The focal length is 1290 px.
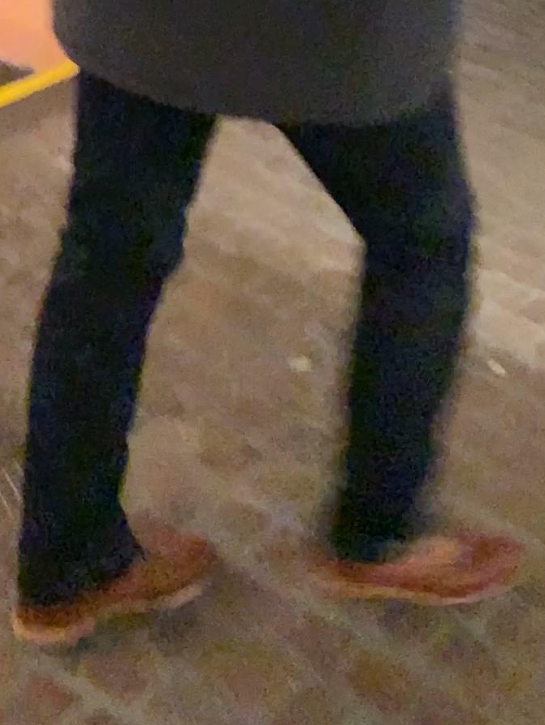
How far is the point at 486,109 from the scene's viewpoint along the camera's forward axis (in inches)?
129

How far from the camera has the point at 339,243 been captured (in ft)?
7.53

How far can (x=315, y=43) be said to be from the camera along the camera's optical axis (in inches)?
45.3

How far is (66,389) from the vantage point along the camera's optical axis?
5.03 ft

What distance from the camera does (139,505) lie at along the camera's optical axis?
75.5 inches

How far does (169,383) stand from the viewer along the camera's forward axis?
219 centimetres

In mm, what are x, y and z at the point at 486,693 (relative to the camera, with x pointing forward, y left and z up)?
(1692, -271, -417)

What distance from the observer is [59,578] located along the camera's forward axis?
5.40ft

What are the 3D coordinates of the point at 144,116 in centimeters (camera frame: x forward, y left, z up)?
(136, 14, 26)

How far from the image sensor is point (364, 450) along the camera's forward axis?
1678 millimetres

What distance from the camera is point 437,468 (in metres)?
2.05

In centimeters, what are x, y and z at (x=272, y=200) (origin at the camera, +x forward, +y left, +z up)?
(253, 0, 32)
